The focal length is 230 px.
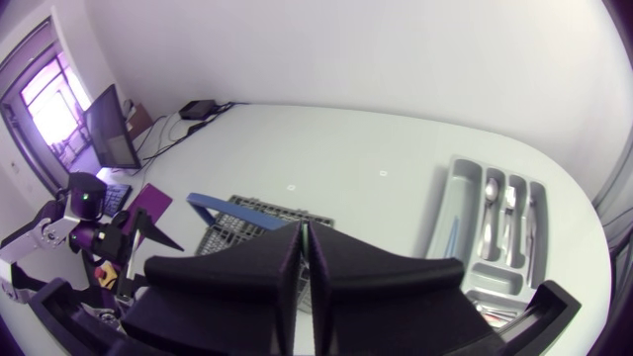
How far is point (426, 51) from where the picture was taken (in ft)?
1.64

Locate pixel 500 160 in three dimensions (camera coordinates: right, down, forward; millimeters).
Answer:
(533, -16, 450)

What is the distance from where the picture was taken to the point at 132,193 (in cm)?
75.0

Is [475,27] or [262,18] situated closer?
[475,27]

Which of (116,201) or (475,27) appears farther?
(116,201)

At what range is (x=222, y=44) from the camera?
0.81 m

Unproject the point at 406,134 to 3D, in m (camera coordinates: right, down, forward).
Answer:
(0.288, -0.093, 0.611)

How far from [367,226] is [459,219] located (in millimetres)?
206

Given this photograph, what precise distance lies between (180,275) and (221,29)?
0.97 metres

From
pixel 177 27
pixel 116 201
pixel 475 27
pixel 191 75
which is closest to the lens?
pixel 475 27

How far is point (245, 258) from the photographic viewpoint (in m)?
0.05

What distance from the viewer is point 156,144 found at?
1.00 meters

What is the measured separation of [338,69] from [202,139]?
2.032 feet

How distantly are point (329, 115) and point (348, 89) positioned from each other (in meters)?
0.11

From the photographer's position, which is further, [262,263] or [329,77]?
[329,77]

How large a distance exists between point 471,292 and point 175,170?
964 mm

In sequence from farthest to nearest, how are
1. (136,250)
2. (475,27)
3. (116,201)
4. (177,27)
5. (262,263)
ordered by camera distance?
(177,27)
(116,201)
(136,250)
(475,27)
(262,263)

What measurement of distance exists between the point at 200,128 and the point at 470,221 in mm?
1076

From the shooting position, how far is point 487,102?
0.49m

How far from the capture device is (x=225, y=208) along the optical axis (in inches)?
10.87

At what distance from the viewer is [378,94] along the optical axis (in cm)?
68.4

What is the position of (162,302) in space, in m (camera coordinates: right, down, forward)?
(-0.031, 0.029, 0.034)

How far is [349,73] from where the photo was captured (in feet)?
2.22
